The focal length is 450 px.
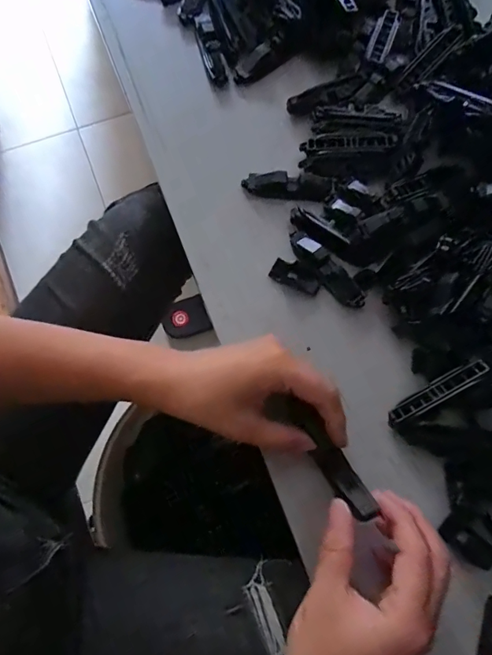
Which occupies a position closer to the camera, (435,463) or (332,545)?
(332,545)

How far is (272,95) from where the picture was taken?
40.3cm

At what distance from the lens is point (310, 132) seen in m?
0.389

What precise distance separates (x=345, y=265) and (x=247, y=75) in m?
0.208

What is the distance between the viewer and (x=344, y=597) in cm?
25.3

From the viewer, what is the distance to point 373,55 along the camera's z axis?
402 millimetres

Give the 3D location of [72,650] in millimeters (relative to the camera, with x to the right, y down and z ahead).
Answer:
(-148, 276, 382)

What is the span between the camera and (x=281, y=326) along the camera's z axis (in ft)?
1.174

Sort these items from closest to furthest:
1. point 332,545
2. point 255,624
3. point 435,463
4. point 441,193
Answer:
point 332,545 → point 435,463 → point 441,193 → point 255,624

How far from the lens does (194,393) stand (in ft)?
0.939

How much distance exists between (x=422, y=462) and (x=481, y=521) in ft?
0.171

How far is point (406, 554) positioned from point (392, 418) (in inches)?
3.99

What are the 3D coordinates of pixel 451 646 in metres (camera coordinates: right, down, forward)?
(0.138, 0.214, 0.302)

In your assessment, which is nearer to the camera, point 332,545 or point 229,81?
point 332,545

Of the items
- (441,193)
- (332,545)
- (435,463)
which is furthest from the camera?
(441,193)

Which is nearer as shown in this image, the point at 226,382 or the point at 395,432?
the point at 226,382

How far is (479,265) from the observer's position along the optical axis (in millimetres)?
329

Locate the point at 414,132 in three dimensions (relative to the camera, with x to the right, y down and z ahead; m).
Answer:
(0.139, -0.161, 0.370)

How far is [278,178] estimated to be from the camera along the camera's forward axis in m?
0.376

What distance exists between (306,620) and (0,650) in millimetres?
282

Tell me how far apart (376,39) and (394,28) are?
28 millimetres

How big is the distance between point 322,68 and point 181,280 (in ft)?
0.815

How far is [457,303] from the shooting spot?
1.073 feet
